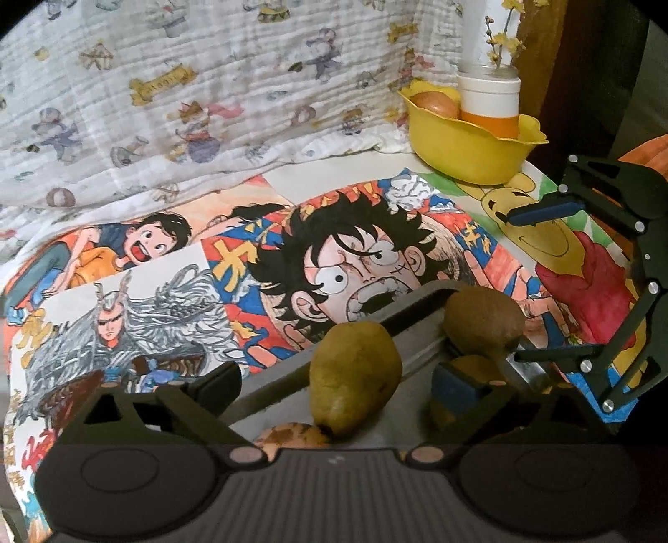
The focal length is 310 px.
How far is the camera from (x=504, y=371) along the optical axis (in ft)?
0.714

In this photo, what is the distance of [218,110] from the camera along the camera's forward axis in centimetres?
28.2

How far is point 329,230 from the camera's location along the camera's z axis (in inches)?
12.00

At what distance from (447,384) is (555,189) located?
45.8cm

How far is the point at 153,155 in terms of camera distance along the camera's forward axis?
0.895 ft

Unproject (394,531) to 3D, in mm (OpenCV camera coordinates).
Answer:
(9, 36, 36)

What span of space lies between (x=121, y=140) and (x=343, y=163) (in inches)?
11.26

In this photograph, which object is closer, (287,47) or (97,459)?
(97,459)

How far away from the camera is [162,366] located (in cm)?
20.4

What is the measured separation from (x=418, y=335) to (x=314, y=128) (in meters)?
0.300

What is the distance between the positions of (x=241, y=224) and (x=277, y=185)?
8.0 centimetres

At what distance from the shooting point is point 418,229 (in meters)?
0.319

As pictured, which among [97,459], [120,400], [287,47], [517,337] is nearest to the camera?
[97,459]

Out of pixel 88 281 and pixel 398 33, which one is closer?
pixel 88 281

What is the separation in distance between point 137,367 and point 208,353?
63 mm

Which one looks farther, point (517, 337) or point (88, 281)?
point (88, 281)

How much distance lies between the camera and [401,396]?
0.685 feet

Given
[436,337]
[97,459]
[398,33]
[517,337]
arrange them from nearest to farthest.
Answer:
1. [97,459]
2. [517,337]
3. [436,337]
4. [398,33]

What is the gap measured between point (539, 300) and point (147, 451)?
304mm

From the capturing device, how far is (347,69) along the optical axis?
32.0 centimetres

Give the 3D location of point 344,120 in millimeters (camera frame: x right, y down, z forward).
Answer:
(9, -239, 389)

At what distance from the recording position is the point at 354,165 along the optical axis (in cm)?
40.1

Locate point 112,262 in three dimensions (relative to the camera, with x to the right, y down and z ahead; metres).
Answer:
(-0.240, -0.029, 0.265)
